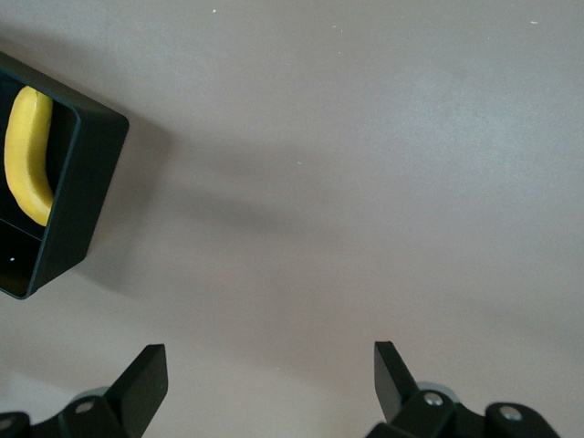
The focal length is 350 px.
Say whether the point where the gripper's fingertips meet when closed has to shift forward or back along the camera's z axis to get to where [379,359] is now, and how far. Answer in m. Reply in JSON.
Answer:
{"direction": "back", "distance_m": 0.025}

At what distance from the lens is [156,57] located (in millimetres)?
422

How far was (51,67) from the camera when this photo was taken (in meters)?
0.443

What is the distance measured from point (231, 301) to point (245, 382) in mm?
129

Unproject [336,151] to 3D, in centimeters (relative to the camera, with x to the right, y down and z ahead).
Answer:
(4.9, -8.1, 41.7)

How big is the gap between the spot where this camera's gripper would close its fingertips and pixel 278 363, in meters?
0.361

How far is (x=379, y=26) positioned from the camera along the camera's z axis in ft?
1.244

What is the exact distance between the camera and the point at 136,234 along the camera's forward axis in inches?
18.96

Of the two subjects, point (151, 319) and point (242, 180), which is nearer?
point (242, 180)

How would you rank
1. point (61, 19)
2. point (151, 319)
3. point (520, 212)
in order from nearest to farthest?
point (520, 212)
point (61, 19)
point (151, 319)

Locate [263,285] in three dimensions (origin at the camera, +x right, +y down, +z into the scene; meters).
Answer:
(-0.041, 0.086, 0.471)

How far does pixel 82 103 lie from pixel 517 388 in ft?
2.066

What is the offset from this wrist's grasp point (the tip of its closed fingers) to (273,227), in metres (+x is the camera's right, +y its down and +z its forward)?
(-0.016, -0.051, 0.286)

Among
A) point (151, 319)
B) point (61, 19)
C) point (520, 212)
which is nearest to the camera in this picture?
point (520, 212)

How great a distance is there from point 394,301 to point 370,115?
0.231 m

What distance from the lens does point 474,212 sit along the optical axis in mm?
409

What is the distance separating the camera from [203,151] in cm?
44.0

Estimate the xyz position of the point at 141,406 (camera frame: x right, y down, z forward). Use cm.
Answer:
(-5.4, 6.6, 12.4)

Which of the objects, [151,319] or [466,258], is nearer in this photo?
[466,258]

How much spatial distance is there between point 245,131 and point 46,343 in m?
0.464

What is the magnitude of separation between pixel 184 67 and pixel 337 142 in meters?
0.203

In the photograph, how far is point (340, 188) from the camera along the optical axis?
0.426 meters

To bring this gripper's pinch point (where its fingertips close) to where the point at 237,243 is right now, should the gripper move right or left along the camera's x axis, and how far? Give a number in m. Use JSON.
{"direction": "left", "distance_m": 0.063}

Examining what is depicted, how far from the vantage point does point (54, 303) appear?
53.0cm

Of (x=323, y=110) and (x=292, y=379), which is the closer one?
(x=323, y=110)

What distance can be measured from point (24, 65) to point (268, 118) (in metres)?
0.310

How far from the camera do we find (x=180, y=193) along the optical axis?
18.03 inches
